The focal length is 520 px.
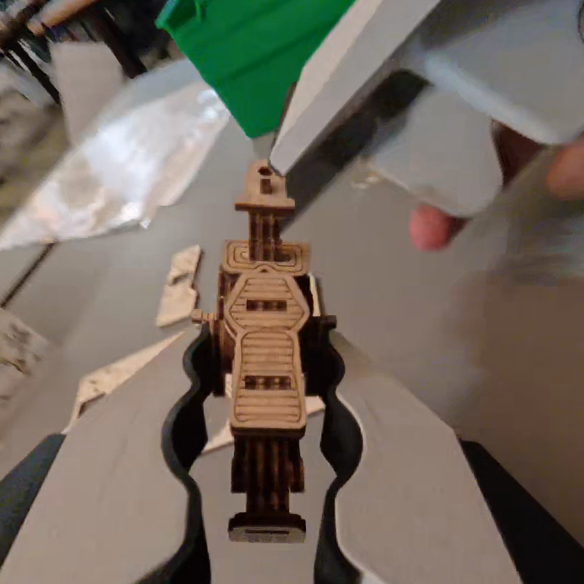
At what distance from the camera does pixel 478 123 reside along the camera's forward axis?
7.53 inches

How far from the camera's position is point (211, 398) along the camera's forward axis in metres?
0.261

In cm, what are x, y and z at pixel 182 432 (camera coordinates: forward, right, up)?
(9.5, -2.1, -2.8)

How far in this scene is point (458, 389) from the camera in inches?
7.90

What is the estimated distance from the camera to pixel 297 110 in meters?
0.132

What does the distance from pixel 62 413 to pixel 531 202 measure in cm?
28.6

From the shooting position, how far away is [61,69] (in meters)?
2.558

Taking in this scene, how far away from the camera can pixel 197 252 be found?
365 millimetres

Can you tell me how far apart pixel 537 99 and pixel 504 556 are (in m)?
0.108

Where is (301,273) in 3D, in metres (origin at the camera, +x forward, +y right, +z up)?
(0.139, 0.002, 0.003)

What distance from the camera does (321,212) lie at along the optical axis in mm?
329

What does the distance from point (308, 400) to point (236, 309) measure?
0.120 metres

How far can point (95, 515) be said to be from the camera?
0.071 m

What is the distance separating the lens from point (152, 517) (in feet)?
0.236

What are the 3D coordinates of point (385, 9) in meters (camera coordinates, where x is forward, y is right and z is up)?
(0.128, 0.020, 0.060)
